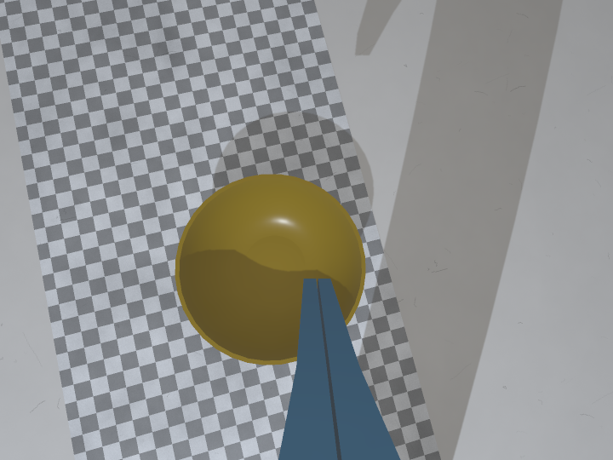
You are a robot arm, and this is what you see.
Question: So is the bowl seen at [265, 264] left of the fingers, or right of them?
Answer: left

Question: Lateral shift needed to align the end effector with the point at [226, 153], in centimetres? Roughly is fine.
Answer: 7 centimetres left

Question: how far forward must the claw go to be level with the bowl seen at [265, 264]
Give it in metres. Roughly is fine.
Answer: about 0.13 metres

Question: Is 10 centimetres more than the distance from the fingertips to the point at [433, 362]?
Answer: no

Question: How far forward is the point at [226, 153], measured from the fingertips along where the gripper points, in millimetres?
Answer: about 182 millimetres

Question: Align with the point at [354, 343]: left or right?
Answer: right

